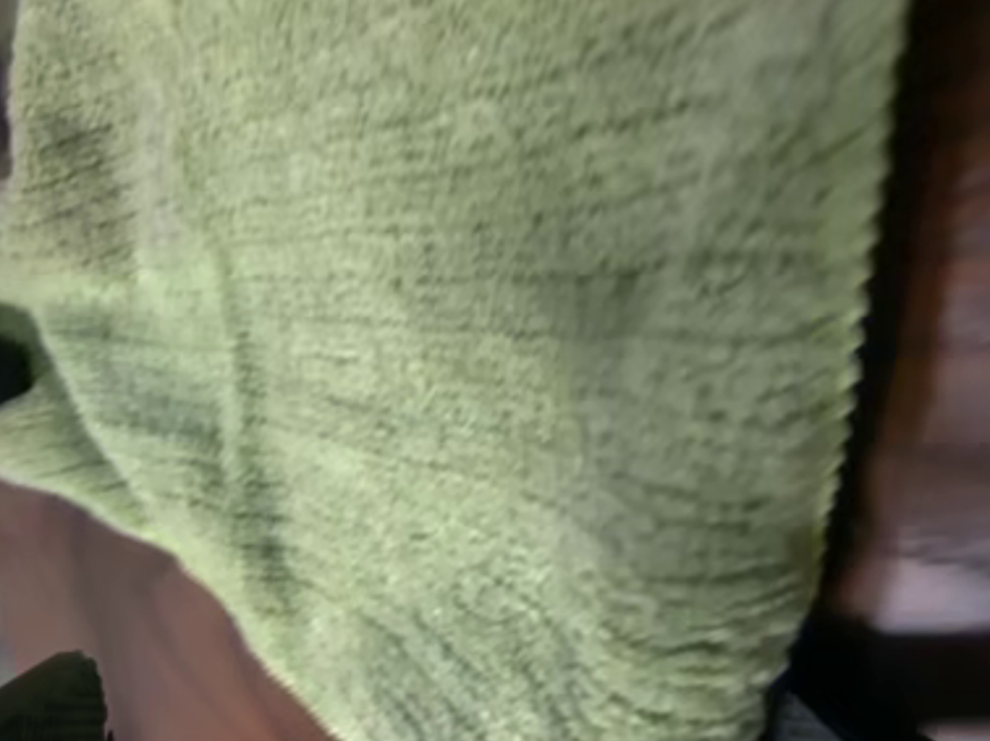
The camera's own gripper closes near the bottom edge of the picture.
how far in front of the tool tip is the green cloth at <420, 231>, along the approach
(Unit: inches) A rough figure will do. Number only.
2
